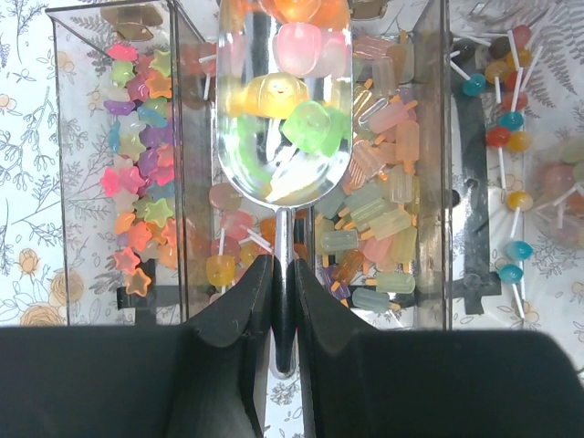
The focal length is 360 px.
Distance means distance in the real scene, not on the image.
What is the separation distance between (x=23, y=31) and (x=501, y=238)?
1.341 feet

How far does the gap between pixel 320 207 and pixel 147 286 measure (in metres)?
0.149

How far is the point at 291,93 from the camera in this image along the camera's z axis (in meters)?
0.147

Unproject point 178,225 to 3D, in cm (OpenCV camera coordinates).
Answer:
(-6.7, 0.2, 22.7)

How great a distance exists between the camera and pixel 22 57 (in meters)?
0.288

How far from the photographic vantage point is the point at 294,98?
0.481 ft

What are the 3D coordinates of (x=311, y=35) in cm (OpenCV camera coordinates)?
(1.1, -7.8, 14.8)

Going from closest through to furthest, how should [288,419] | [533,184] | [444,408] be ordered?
[444,408]
[533,184]
[288,419]

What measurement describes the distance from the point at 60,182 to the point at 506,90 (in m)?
0.350

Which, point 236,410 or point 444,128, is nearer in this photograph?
point 236,410

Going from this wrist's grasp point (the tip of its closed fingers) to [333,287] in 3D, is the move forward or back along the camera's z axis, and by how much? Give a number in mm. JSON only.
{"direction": "forward", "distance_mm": 117}

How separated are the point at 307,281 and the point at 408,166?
0.181 meters

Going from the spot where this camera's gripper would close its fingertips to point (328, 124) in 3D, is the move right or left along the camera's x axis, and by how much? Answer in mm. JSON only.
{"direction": "right", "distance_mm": 19}

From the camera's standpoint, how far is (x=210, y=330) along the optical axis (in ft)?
0.247

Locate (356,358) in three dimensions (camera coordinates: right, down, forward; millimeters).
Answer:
(7, 14, 37)

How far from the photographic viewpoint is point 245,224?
0.905 feet

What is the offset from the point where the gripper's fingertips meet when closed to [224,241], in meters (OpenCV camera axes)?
(-0.044, -0.004, 0.123)

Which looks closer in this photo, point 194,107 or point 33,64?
point 194,107

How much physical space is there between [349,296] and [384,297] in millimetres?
26

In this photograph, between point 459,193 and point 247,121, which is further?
point 459,193

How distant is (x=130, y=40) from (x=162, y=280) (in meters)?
0.190

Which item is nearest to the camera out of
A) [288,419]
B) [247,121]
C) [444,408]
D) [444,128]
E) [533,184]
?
[444,408]

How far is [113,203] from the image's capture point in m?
0.283

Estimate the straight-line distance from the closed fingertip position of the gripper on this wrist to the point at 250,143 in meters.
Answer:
0.053

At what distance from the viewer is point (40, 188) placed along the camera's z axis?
290 mm

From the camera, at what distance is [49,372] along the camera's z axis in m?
0.032

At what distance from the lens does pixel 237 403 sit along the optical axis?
2.40 inches
